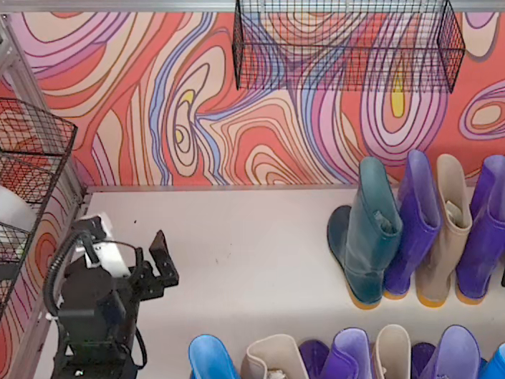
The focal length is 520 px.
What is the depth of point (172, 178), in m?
1.25
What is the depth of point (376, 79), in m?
1.07
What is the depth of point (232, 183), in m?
1.25
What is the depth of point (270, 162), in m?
1.22
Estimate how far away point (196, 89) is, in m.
1.07
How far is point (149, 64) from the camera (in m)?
1.03
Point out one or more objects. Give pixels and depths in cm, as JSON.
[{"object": "purple boot", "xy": [444, 375], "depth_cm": 75.4}]
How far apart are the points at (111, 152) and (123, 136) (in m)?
0.06
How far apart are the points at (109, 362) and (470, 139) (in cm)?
90.2
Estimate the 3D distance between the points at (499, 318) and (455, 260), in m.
0.21
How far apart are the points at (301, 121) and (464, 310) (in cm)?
51.9
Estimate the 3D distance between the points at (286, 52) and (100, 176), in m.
0.55
